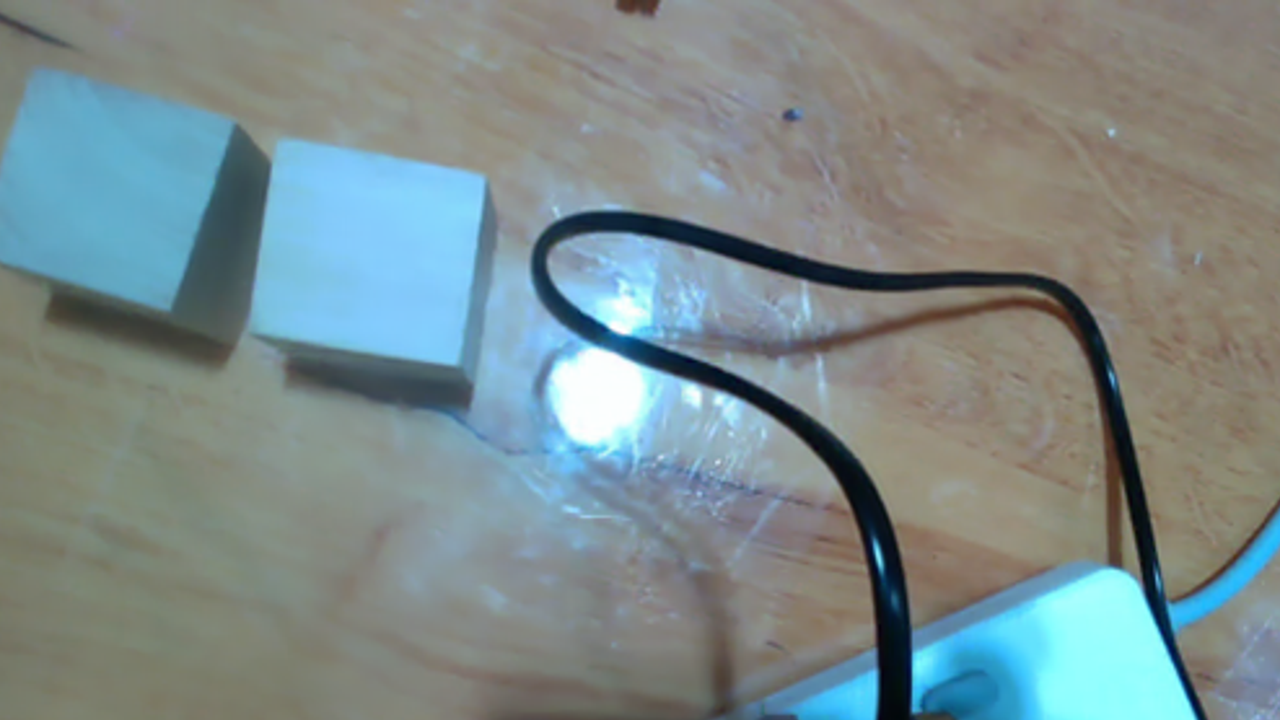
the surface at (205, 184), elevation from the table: 53 mm
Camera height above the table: 334 mm
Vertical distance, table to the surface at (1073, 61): 0 mm
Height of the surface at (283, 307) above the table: 49 mm
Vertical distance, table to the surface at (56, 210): 53 mm
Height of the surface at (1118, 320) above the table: 0 mm
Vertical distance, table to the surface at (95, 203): 53 mm
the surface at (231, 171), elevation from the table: 48 mm
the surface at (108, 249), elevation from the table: 53 mm
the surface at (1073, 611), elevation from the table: 33 mm
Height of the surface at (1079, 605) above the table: 33 mm
